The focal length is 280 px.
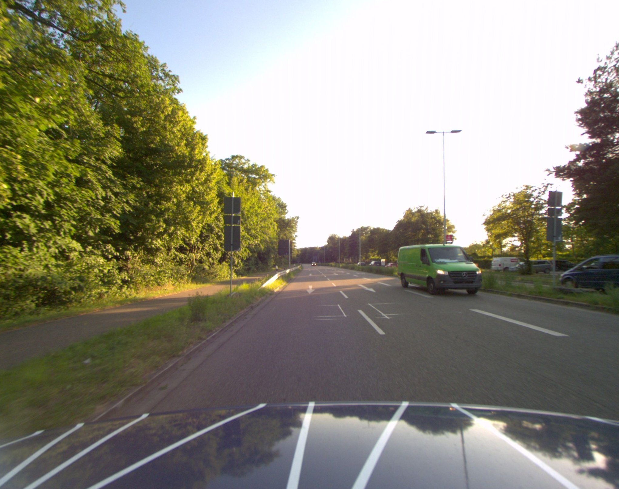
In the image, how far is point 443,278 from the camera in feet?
40.2

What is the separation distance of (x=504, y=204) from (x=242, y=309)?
3000 cm

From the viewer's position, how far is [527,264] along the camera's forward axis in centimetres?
2823

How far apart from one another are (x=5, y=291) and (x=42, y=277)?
1.01 m

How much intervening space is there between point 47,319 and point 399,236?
65931 mm

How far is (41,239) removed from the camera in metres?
8.44

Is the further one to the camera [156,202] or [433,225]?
[433,225]

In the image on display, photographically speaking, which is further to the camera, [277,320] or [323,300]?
[323,300]

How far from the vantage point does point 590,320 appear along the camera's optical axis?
7054 millimetres

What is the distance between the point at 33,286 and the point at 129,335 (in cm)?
477

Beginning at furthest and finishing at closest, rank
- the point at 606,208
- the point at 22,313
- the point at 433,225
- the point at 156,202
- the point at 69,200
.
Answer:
1. the point at 433,225
2. the point at 606,208
3. the point at 156,202
4. the point at 69,200
5. the point at 22,313

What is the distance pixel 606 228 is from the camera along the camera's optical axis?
1656cm

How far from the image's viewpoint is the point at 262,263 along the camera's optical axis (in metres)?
41.4

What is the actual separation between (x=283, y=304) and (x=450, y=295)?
7644 millimetres

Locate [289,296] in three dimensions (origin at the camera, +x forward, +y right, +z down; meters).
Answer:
(13.43, -0.98, 2.59)

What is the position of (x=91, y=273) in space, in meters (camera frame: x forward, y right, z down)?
(9.73, -7.65, 1.03)

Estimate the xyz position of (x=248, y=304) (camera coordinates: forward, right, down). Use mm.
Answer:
(9698, -2160, 2145)

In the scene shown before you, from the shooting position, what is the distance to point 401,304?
33.3ft

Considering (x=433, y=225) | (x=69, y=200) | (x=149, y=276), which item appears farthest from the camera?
(x=433, y=225)

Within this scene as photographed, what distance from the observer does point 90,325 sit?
7.08m

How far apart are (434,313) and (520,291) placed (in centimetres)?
555

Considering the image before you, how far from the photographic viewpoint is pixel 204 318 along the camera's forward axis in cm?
674
